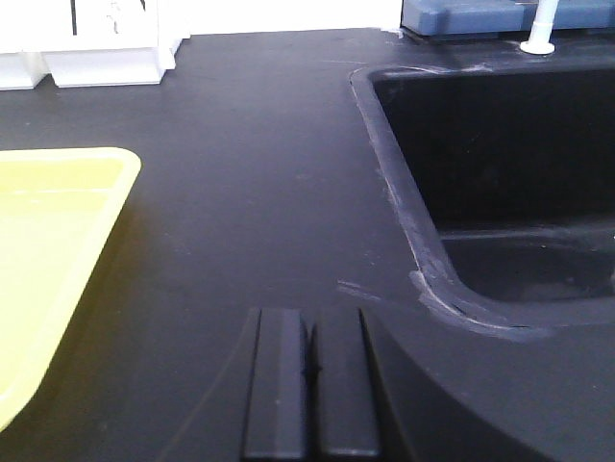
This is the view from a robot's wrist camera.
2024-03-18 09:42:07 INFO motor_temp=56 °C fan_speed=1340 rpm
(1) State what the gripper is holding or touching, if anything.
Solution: The gripper doesn't appear to be holding anything.
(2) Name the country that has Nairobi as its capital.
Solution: Nairobi is the capital of Kenya.
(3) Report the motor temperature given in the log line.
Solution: The motor temperature is 56 °C.
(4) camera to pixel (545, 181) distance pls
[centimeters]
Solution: 70.9 centimetres
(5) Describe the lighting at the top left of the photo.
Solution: Bright, with washed-out whites
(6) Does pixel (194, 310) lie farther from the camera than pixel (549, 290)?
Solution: No
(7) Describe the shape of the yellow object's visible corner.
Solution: Rounded
